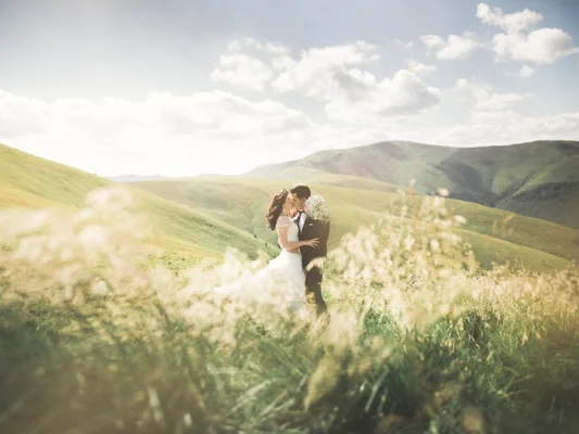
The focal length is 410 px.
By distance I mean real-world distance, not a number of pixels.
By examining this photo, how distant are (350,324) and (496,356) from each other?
5.36ft

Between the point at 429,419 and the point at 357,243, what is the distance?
3.95m

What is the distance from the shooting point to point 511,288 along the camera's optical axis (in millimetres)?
6012

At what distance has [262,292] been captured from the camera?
19.2 feet

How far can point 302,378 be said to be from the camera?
10.9 feet

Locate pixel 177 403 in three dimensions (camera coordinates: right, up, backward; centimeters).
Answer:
(-83, -138, -302)

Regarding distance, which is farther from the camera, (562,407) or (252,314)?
(252,314)

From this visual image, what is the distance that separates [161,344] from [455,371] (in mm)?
2578

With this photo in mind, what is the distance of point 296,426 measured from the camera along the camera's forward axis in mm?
3073

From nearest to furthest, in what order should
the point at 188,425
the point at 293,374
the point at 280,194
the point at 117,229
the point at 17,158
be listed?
the point at 188,425 → the point at 293,374 → the point at 117,229 → the point at 280,194 → the point at 17,158

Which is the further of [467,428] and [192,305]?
[192,305]

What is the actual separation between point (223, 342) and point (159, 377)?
0.81 meters

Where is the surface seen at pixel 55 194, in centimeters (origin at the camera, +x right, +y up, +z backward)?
(-3593, 340, -6340)

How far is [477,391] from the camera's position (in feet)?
11.1

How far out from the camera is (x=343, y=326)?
3.94 m

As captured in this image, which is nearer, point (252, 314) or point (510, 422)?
point (510, 422)

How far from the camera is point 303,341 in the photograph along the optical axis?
394cm

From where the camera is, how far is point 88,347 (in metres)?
3.38

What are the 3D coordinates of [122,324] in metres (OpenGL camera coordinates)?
(-1.54, -1.00, -3.79)

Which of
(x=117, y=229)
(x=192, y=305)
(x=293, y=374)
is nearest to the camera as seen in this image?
(x=293, y=374)

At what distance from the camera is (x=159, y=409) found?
9.63 feet

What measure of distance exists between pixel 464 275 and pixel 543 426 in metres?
2.97

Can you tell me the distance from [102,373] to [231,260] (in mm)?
2568
